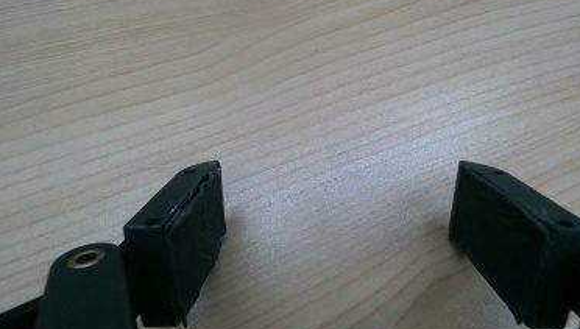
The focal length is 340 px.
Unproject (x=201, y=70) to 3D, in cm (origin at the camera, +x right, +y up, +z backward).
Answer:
(-3.6, 3.8, -13.9)

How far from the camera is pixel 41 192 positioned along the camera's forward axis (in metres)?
0.12

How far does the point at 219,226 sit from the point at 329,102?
6.4cm

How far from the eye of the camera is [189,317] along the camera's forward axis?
94mm

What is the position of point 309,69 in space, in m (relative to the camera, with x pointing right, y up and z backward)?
(0.008, 0.039, -0.137)

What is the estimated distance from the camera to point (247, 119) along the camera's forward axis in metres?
0.13

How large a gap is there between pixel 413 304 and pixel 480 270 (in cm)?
2.3

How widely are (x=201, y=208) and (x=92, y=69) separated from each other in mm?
103

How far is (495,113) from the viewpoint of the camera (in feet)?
0.41

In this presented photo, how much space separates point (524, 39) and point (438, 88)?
0.05 metres

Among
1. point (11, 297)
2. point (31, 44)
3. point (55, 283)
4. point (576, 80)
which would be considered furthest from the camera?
point (31, 44)

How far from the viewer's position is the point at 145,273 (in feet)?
0.21

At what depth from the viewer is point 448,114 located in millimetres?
124

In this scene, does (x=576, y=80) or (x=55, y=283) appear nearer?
(x=55, y=283)

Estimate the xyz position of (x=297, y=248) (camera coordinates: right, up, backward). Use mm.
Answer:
(2, -25, -102)

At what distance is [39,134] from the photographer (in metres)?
0.13

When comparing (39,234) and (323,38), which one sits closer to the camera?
(39,234)

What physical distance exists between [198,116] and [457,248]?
0.10m

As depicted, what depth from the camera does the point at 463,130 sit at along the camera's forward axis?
0.12 meters

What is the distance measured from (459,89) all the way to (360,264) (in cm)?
8.0

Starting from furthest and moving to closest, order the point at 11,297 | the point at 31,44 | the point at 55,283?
the point at 31,44 → the point at 11,297 → the point at 55,283

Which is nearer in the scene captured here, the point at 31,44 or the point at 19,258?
the point at 19,258

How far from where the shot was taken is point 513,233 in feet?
0.22
